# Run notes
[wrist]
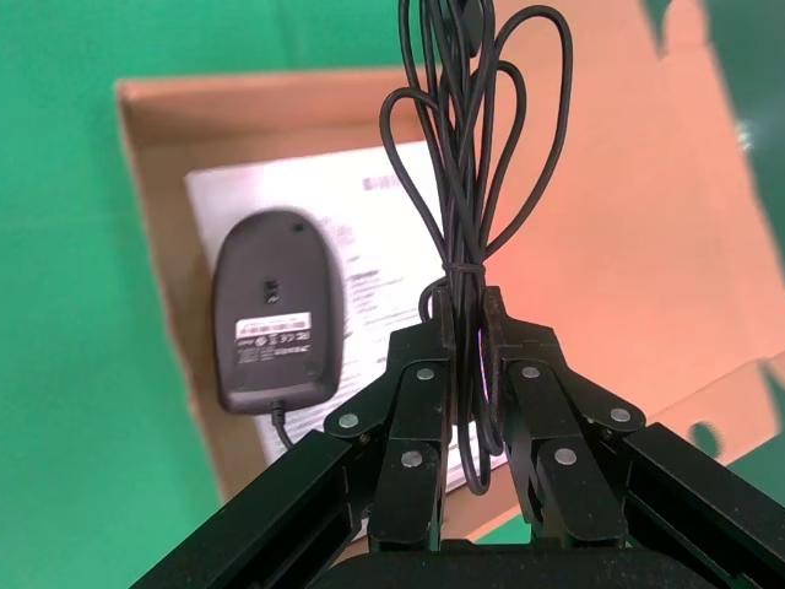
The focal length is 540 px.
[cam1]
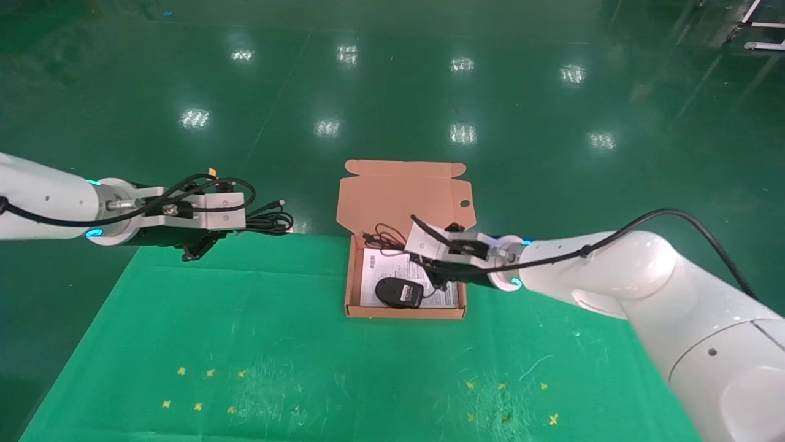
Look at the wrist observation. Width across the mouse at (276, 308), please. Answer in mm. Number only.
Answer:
60
